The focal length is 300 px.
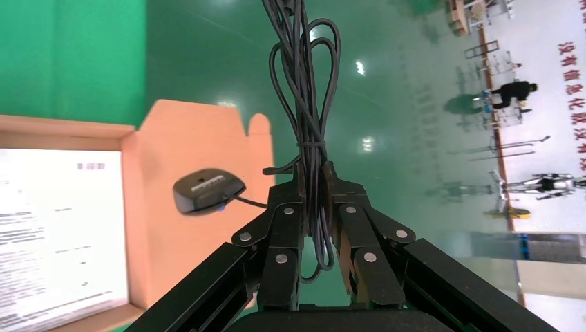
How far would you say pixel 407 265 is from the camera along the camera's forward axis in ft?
0.31

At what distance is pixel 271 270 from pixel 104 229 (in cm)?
39.7

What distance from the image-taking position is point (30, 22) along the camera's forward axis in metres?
0.37

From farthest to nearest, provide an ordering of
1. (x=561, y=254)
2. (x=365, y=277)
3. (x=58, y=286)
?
(x=561, y=254)
(x=58, y=286)
(x=365, y=277)

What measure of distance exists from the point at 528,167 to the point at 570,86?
1.18m

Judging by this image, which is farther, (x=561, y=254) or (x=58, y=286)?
(x=561, y=254)

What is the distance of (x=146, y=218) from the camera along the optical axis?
0.38 m

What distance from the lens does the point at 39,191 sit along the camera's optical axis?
0.35m

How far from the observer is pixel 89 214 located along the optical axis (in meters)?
0.38

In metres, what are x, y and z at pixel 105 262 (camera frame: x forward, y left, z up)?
(0.389, 0.247, -0.121)

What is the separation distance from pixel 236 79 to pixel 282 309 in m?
0.59

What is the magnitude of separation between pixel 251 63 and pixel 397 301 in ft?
2.09

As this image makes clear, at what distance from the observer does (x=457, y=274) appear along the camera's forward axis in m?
0.08

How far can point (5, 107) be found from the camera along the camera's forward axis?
339mm

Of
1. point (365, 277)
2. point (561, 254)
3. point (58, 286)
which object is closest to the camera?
point (365, 277)

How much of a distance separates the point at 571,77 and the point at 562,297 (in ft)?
9.78

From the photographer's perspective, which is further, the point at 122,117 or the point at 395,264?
the point at 122,117

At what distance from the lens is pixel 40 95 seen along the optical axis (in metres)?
0.36

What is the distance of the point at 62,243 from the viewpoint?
35.9cm

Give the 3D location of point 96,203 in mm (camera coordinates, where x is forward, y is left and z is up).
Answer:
(391, 260, -45)

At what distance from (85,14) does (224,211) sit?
0.34 meters

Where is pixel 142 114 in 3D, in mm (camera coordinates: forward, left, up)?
(454, 231, 83)

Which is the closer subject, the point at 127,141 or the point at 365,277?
the point at 365,277
